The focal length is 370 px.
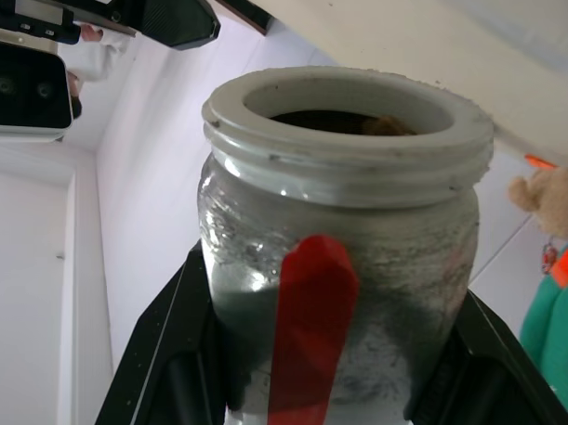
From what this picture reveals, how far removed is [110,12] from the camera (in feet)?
0.585

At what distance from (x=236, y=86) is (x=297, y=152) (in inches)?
0.80

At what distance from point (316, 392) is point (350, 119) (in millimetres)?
49

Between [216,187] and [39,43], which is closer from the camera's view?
[216,187]

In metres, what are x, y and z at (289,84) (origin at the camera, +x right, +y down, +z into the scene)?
(0.001, -0.023, 0.066)

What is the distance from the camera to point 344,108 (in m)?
0.070

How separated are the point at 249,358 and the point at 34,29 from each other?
7.75 inches

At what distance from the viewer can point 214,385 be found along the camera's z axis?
64 millimetres

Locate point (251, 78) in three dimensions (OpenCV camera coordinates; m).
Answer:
(-0.006, -0.024, 0.065)

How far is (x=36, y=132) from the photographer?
0.176 meters

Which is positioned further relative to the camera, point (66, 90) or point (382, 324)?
point (66, 90)

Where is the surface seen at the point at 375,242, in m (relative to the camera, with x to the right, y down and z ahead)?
(0.013, 0.004, 0.054)

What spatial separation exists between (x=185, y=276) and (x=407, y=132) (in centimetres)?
5.0

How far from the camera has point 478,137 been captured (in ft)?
0.182

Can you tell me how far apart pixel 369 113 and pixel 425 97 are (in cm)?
1.0

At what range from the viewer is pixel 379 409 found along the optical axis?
0.210 ft

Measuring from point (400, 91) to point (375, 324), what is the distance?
0.041 metres

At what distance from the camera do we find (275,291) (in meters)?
0.056

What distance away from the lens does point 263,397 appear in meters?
0.064

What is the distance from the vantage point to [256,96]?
0.063 m

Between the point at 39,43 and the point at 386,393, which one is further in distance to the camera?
the point at 39,43
